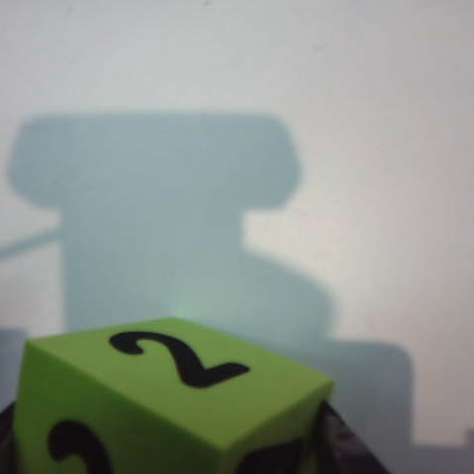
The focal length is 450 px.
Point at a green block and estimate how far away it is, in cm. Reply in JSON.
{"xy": [170, 395], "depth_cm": 7.4}
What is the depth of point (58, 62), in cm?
12.4
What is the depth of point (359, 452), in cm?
8.1
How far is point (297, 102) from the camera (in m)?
0.120
